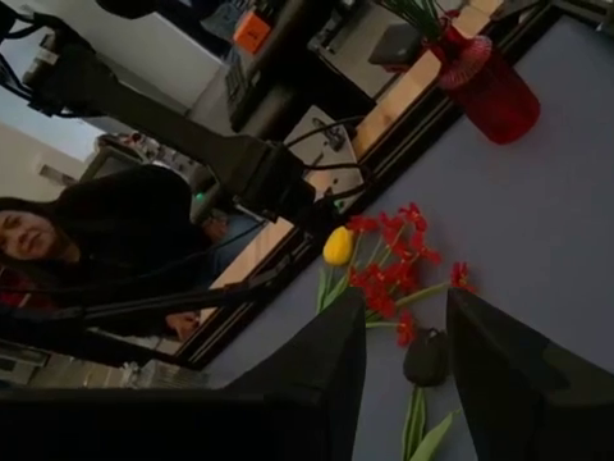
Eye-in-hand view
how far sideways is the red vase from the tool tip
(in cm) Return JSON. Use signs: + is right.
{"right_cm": 8.5}
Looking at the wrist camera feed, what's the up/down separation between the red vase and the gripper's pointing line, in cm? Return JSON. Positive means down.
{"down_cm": -5.1}
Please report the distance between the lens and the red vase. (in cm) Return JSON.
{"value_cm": 35.4}
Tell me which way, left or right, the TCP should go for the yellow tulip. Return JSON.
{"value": "left"}
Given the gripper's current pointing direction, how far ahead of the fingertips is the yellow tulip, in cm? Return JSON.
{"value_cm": 35.3}
